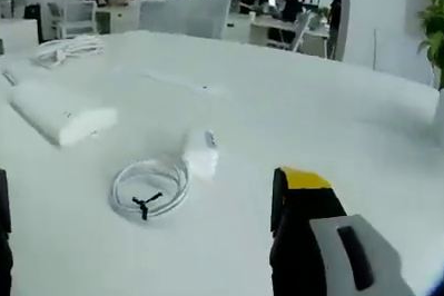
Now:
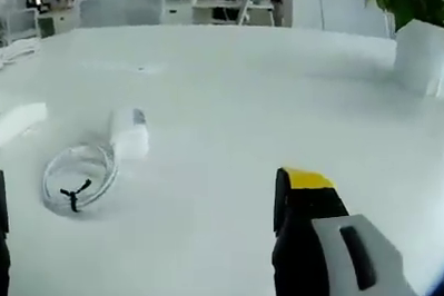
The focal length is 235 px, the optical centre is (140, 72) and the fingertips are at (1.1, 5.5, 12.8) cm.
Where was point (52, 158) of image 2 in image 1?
[125, 167]
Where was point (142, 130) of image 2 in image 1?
[212, 153]
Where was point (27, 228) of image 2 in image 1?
[93, 231]
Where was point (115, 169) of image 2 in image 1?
[187, 186]
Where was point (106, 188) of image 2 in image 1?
[177, 203]
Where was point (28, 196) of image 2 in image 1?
[97, 199]
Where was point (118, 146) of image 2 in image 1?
[190, 164]
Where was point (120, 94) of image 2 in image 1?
[188, 111]
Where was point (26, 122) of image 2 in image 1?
[95, 126]
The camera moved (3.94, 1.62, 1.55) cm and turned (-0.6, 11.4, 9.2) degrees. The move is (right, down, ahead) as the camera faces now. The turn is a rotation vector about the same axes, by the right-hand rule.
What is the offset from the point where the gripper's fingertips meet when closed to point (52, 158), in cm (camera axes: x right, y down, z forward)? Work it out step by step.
In image 1: (125, 167)
Lens distortion: too large to triangulate
Depth by eye: about 20.1 cm
Right of the camera: about -8.3 cm
Down from the camera: about 8.2 cm
From the fingertips = (right, down, depth) - fingertips = (-8.3, 8.2, 20.1) - (1.1, 5.5, 12.8) = (-9.4, 2.7, 7.3) cm
Between the fingers? no
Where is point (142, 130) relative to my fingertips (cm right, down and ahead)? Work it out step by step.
In image 1: (212, 153)
Lens distortion: too large to triangulate
Depth by eye: about 20.0 cm
Right of the camera: about 0.1 cm
Down from the camera: about 5.1 cm
From the fingertips = (right, down, depth) - fingertips = (0.1, 5.1, 20.0) - (1.1, 5.5, 12.8) = (-1.0, -0.4, 7.2) cm
Between the fingers? no
